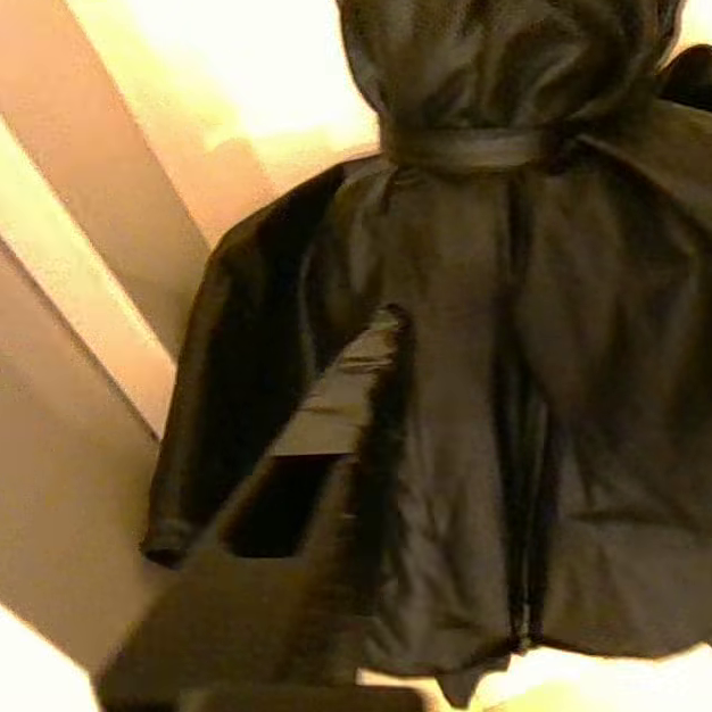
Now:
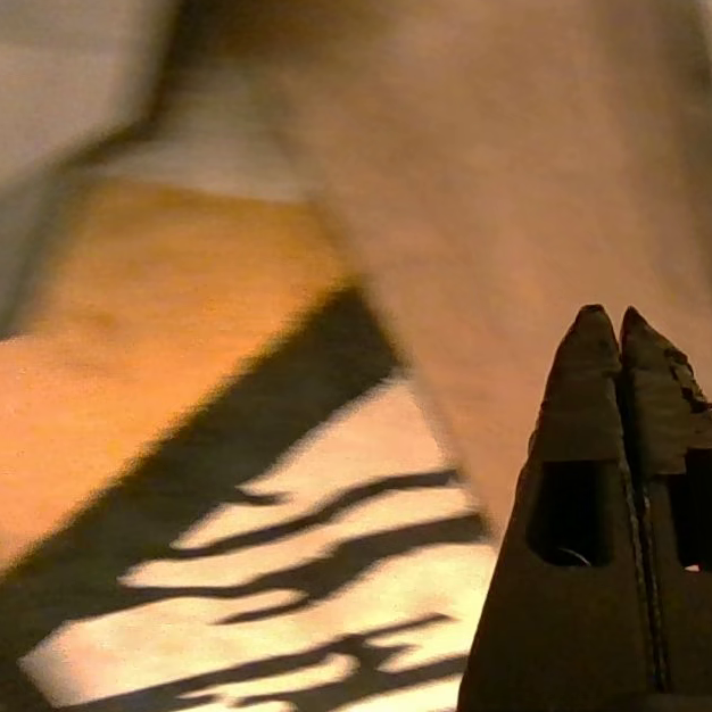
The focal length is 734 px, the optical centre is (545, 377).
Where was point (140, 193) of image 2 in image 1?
out of view
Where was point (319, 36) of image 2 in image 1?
out of view
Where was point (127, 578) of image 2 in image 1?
out of view
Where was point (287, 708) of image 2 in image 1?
out of view
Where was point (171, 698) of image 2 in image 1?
out of view
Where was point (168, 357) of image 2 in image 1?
out of view
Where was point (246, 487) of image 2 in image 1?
out of view
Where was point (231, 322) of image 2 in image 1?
out of view
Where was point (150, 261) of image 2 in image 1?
out of view
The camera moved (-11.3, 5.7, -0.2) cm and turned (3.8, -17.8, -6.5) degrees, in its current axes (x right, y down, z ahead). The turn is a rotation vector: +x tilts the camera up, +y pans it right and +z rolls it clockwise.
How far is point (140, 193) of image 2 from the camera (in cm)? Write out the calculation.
In image 1: out of view, so can't triangulate
Depth ≈ 52.7 cm
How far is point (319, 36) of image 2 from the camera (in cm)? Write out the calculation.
In image 1: out of view, so can't triangulate
Depth ≈ 48.0 cm
